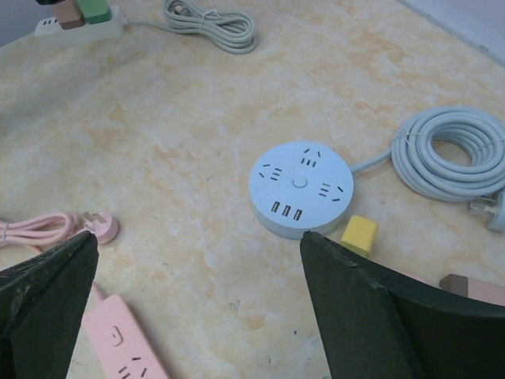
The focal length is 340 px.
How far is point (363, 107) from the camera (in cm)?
43.0
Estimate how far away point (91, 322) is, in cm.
32.6
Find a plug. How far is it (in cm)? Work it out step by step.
Pixel: (502, 209)
Endpoints: (491, 229), (500, 192)
Apparent span = √((500 − 491)² + (229 − 192)²) = 38 px
Real span ≈ 3.6 cm
Depth = focal length × real span / apparent span = 340 × 3.6 / 38 = 32.2 cm
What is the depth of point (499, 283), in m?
0.306
